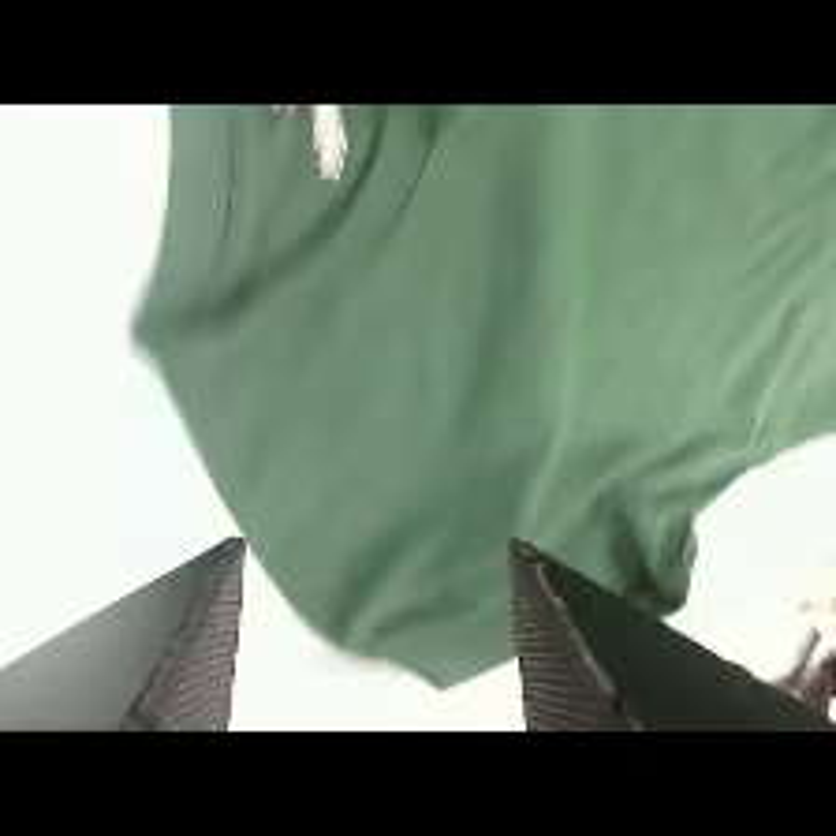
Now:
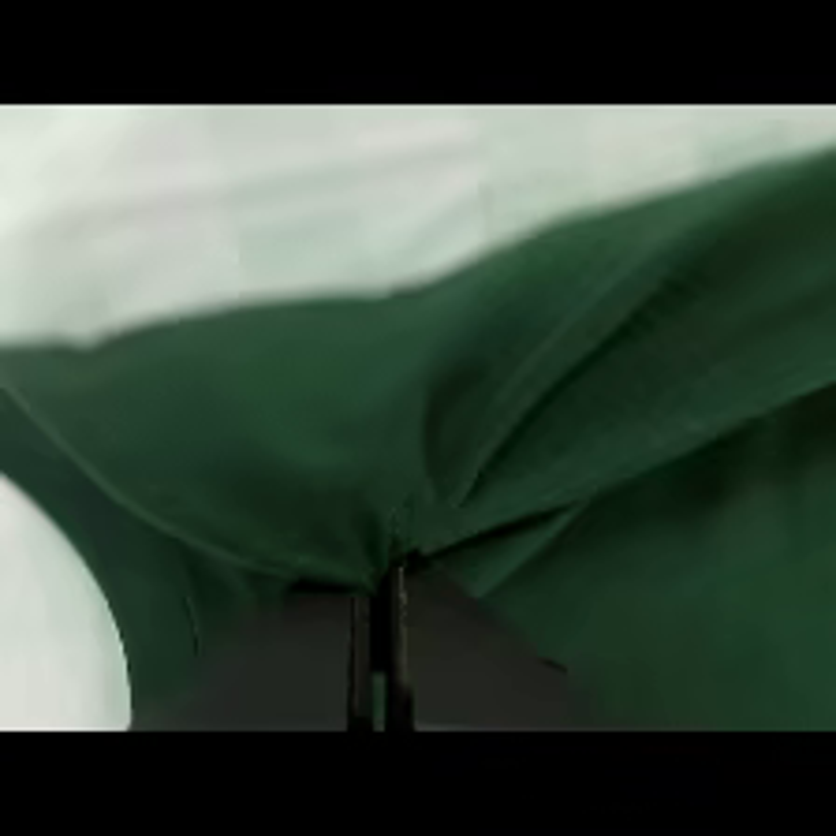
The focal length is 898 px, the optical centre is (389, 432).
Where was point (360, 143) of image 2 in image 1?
out of view
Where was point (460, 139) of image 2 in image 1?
out of view
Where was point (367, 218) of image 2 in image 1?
out of view
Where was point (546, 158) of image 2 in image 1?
out of view
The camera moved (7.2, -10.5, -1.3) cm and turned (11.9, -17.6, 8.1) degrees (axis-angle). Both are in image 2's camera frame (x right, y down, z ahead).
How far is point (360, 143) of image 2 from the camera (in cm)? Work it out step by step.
Same point in image 1: out of view, so can't triangulate
Depth ≈ 25.9 cm
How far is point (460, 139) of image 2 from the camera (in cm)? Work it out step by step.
Same point in image 1: out of view, so can't triangulate
Depth ≈ 26.8 cm
